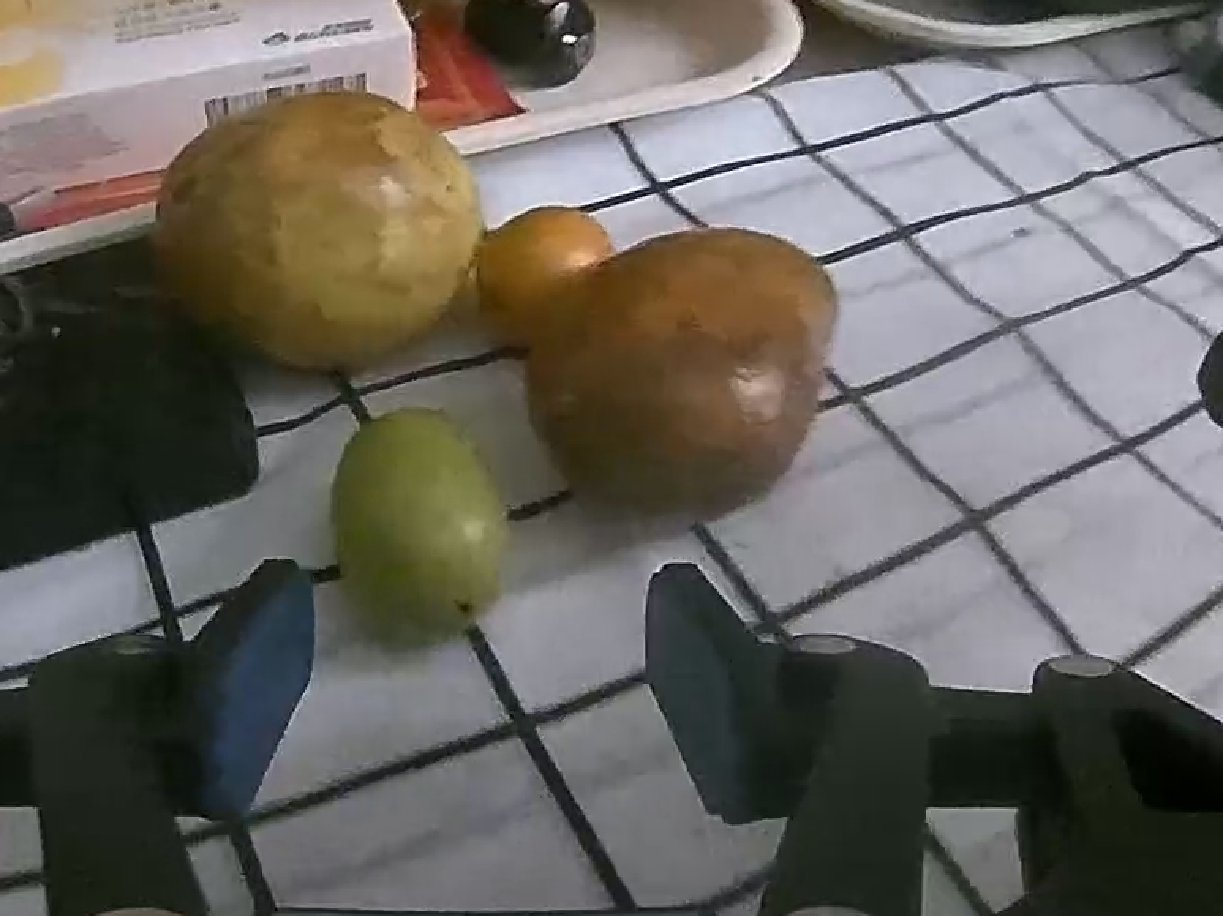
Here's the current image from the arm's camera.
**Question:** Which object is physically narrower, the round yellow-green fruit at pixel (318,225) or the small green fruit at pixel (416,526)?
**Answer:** small green fruit

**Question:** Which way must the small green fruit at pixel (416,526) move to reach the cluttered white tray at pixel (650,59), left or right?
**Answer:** right

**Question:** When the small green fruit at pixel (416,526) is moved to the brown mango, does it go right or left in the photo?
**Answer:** right

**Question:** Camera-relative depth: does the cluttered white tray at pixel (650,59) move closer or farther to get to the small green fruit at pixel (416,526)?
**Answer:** closer

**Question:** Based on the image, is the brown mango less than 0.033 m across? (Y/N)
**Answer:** N

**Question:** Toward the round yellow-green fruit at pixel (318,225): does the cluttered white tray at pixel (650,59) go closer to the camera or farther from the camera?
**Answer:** closer

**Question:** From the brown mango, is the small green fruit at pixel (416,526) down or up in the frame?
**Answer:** down

